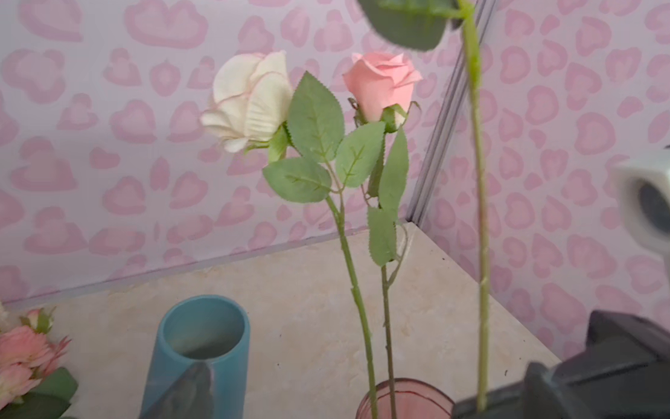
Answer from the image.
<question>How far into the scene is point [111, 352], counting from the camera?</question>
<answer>About 57.1 centimetres from the camera.</answer>
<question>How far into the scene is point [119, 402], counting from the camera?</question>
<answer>About 52.4 centimetres from the camera.</answer>
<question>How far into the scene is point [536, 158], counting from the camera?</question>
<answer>About 77.3 centimetres from the camera.</answer>
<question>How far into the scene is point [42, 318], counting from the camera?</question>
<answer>About 54.6 centimetres from the camera.</answer>
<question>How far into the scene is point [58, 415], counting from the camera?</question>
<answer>About 46.5 centimetres from the camera.</answer>
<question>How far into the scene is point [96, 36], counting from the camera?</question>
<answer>About 50.0 centimetres from the camera.</answer>
